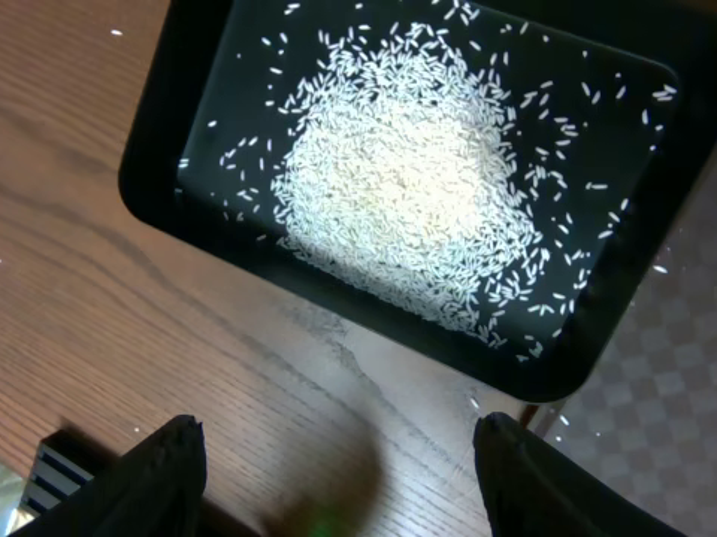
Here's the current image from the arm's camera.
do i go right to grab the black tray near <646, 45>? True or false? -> True.
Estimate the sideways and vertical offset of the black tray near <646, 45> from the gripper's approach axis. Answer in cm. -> Shift 15.0cm to the right and 6.7cm up.
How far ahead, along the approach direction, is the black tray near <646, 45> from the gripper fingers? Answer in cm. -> That'd be 18.6cm.
